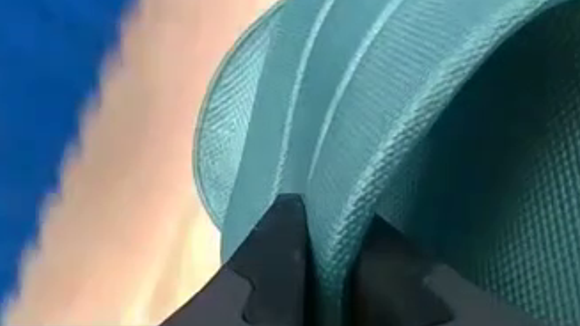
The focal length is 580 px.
### i need the depth for the spot at pixel x=561, y=176
133mm

### Estimate the camera's range to the spot at pixel x=444, y=16.
86mm

### Need depth of the spot at pixel x=68, y=229 from the camera.
338mm

### From the camera's point of view, which is nearer: the spot at pixel x=376, y=225 or the spot at pixel x=123, y=139?
the spot at pixel x=376, y=225

### Estimate the distance that separates the spot at pixel x=561, y=176 and the spot at pixel x=164, y=213.
238mm

